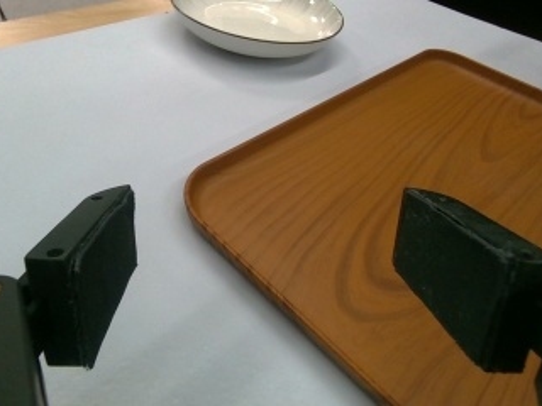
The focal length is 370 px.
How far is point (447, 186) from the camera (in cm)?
25.8
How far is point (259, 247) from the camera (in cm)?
20.2
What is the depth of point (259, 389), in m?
0.155
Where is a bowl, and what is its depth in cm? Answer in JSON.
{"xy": [265, 29], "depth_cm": 40.7}
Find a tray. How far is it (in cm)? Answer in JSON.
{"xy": [446, 129], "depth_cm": 31.1}
